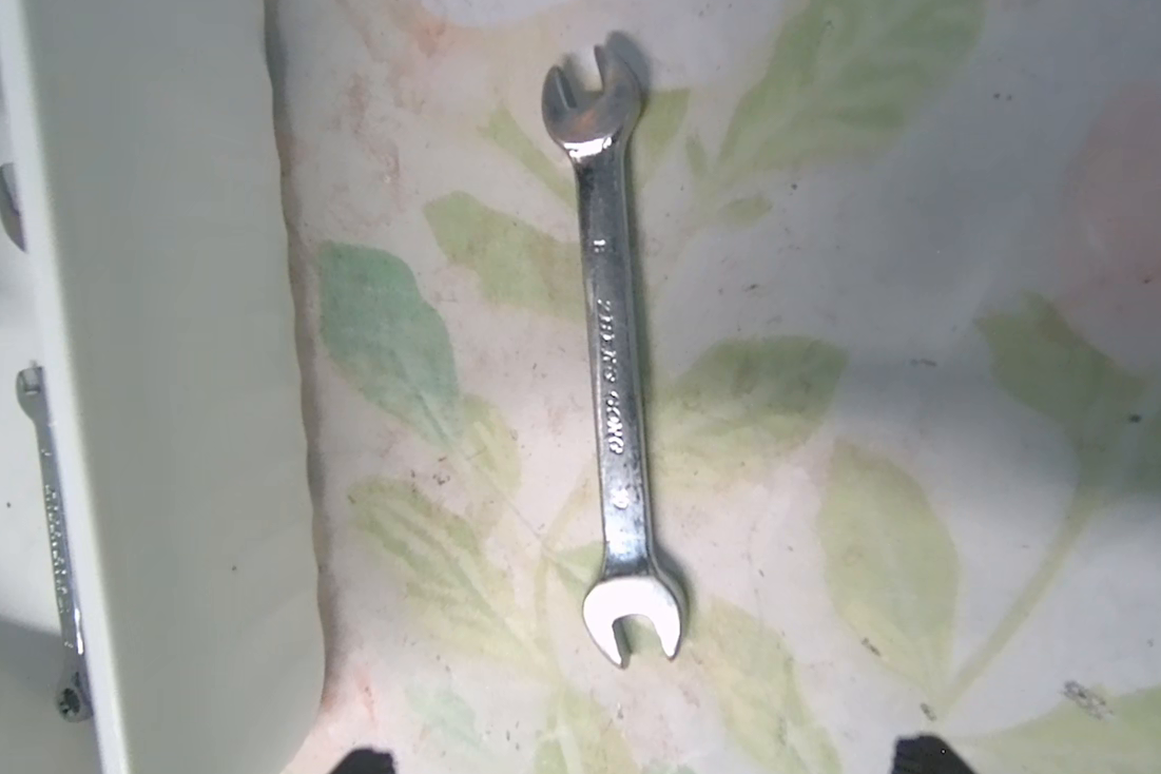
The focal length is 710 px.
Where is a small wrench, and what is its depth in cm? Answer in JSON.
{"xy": [591, 129], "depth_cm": 14.6}
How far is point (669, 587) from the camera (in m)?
0.156
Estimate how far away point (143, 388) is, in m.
0.122
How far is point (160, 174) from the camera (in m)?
0.127
